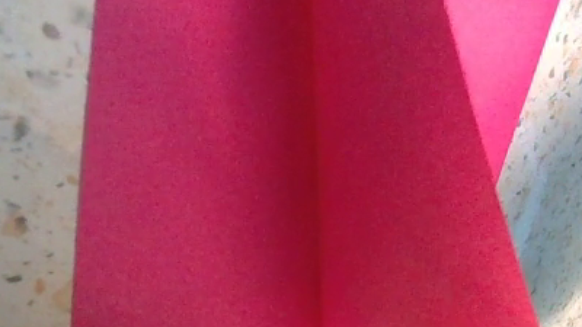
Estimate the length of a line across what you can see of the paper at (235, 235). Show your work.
Actual size ~ 5.3 cm
Edges: (79, 235), (507, 235)
Size in pixels = 507 - 79 = 428 px
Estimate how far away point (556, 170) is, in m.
0.16
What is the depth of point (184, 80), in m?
0.07
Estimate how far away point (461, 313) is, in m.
0.08
